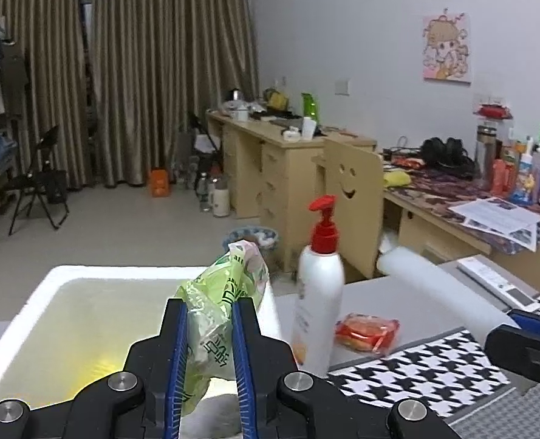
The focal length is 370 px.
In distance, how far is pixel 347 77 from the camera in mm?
2204

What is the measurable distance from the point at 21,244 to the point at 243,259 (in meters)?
2.74

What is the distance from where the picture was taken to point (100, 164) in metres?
3.51

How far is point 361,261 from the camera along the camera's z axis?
128.3 centimetres

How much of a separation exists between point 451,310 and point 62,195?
3.34 m

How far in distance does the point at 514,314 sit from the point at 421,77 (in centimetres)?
173.3

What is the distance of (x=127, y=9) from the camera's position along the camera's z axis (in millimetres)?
3027

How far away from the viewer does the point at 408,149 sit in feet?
5.36

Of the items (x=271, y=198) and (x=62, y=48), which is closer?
(x=271, y=198)

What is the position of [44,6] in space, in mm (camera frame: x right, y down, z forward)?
(-2092, -2091, 2698)

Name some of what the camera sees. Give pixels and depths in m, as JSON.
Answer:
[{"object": "crinkly green plastic packet", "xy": [218, 312], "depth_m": 0.120}]

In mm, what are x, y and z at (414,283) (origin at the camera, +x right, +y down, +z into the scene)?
(72, 31, 174)

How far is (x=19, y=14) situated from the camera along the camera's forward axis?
2.61 meters

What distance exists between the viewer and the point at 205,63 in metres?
3.51

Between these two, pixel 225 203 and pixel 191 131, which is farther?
pixel 191 131

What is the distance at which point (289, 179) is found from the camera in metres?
1.88

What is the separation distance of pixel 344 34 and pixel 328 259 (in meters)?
2.18

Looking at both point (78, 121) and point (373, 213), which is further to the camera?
point (78, 121)
